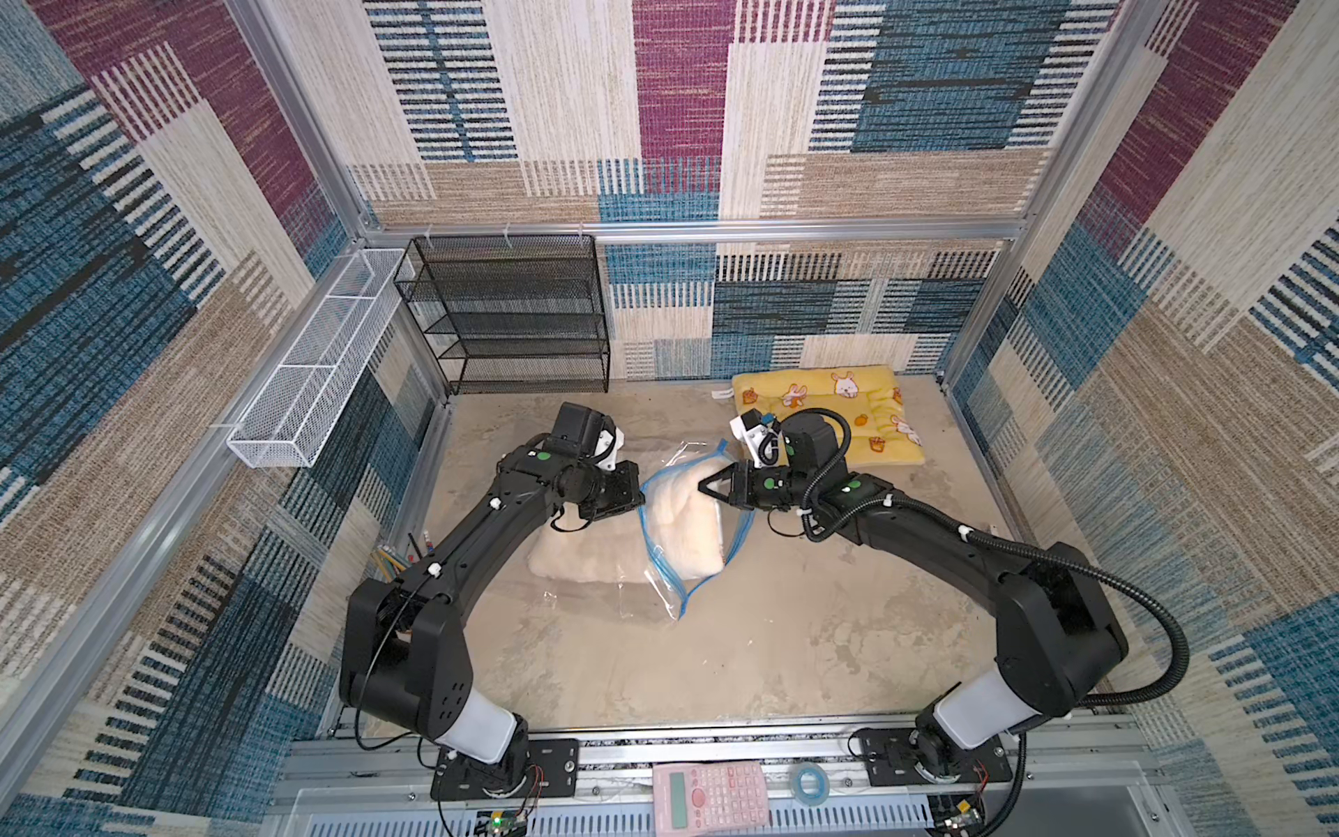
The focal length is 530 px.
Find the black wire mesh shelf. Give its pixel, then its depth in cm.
(502, 314), 110.8 cm
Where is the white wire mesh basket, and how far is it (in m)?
(293, 416), 0.719 m
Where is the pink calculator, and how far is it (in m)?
(687, 798), 0.715 m
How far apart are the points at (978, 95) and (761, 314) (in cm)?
50.3
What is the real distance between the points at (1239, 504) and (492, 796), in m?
1.008
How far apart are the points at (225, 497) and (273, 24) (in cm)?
63.9
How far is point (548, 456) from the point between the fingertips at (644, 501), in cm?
26.0
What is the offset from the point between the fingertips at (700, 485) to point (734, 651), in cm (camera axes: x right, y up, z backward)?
5.6, -27.1, -3.0
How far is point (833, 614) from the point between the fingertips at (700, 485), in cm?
32.4
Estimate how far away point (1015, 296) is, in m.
1.023
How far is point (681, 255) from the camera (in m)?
1.021
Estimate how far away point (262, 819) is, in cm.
71.8
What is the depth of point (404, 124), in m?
0.815
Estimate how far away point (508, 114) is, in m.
0.809
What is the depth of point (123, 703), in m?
0.542
